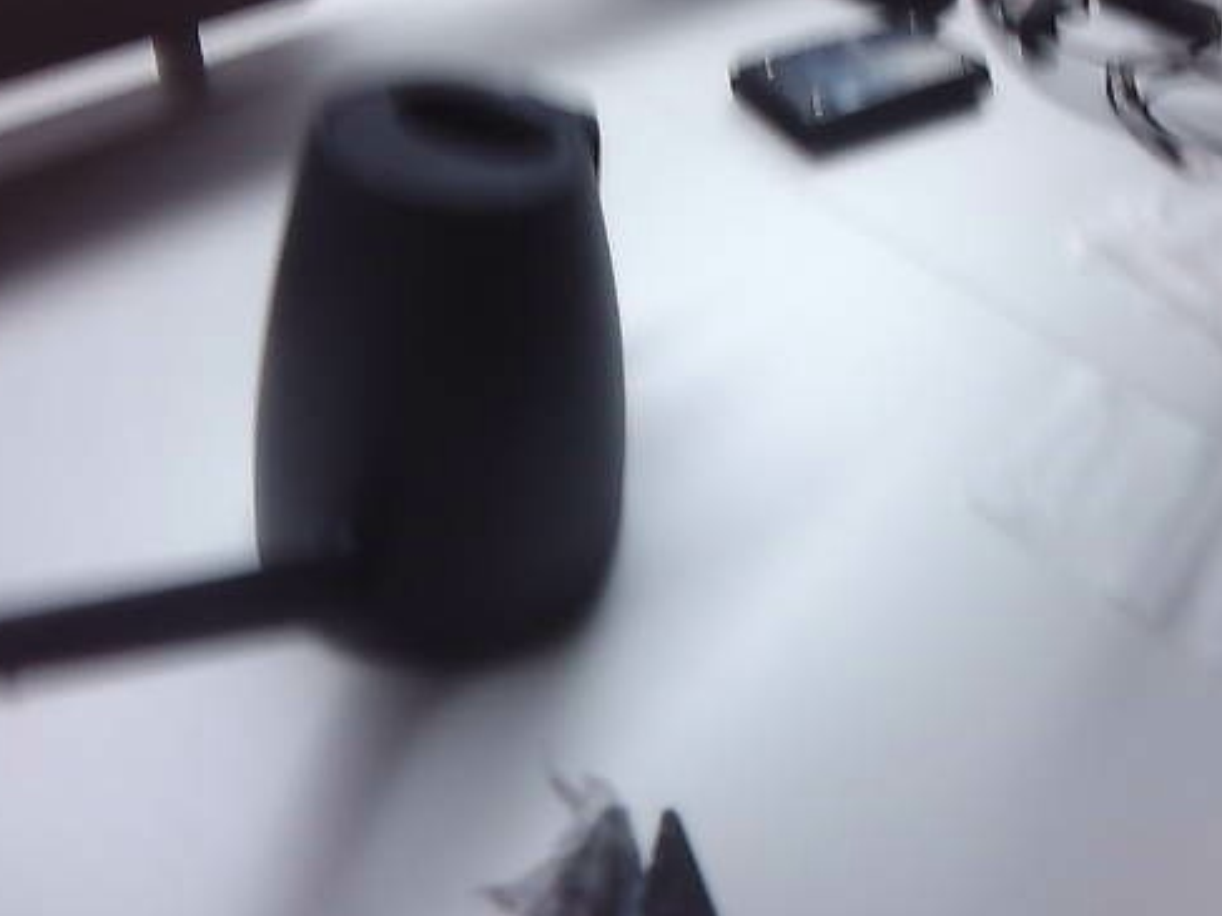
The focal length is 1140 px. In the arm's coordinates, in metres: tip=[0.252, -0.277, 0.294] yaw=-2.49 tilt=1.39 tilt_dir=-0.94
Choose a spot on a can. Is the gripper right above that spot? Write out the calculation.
Can: at (437, 372)
Going straight down, the gripper lands: below the image
Gap right in the image ≈ -0.071 m
Gap up in the image ≈ 0.220 m
Image right, in the arm's axes = (cos(yaw), sin(yaw)) = (cos(-2.49), sin(-2.49)) = (-0.795, -0.606)
Image up, in the arm's axes = (-sin(yaw), cos(yaw)) = (0.606, -0.795)
Move = gap right · image right + gap up · image up = -0.071 · (-0.795, -0.606) + 0.220 · (0.606, -0.795) = (0.190, -0.132) m
Goal = tip + move = (0.252, -0.277) + (0.190, -0.132) = (0.442, -0.409) m
Length of the move = √(0.190² + (-0.132)²) = 0.231 m
Lined up (within 0.02 m)? 0.231 ≥ 0.02, so no
